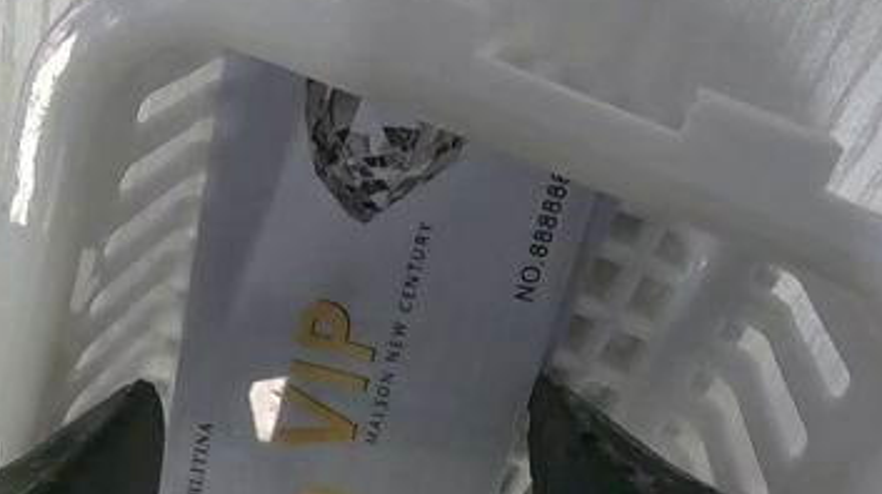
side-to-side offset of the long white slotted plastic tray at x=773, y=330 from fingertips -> The lateral shift required before the jaws line up with the long white slotted plastic tray is 5.9 cm right.
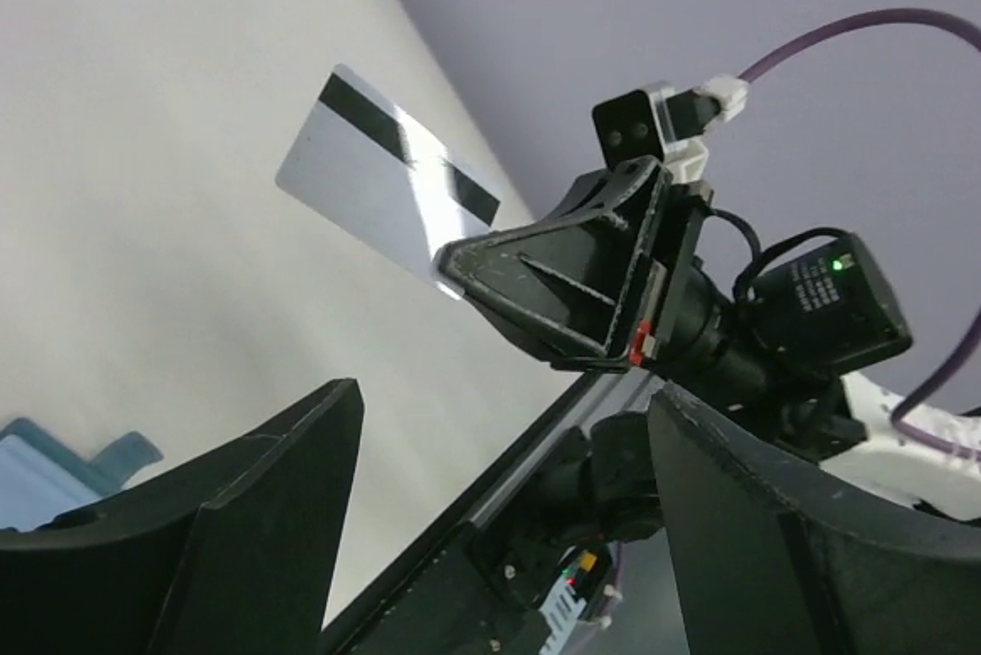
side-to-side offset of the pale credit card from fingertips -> The lateral shift required before the jaws line up with the pale credit card is 5.0 cm left.
